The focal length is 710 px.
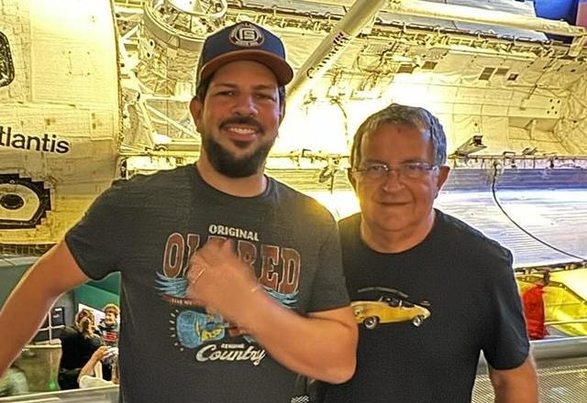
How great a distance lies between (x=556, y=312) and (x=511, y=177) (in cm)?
167

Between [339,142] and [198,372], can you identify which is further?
[339,142]

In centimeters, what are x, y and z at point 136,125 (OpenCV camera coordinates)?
(-91, -44, 410)

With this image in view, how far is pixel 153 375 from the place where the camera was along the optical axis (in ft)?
3.40

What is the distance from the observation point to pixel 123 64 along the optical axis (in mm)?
3977

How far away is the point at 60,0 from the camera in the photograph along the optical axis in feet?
10.1

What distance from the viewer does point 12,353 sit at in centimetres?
107

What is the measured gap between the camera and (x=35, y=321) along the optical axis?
3.51ft

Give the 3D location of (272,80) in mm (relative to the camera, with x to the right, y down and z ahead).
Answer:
(-33, -194, 1127)

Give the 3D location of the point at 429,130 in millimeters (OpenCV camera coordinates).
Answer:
(248, -129, 1287)

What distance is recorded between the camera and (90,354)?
13.4ft

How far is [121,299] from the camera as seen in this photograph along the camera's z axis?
1.12 meters

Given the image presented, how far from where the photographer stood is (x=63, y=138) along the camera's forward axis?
3.11 meters

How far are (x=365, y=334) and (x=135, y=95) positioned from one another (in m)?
3.10

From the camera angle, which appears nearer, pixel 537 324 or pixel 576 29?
pixel 537 324

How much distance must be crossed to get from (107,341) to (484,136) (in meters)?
4.25

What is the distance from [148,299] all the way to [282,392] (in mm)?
249

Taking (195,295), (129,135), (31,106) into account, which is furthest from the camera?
(129,135)

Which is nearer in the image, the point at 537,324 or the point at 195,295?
the point at 195,295

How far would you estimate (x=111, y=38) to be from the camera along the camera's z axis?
318 centimetres

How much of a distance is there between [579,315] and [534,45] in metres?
2.67

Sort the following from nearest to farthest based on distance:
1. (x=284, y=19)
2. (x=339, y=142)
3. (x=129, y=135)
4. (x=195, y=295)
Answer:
(x=195, y=295)
(x=129, y=135)
(x=284, y=19)
(x=339, y=142)

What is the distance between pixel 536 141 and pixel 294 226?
6.71 m
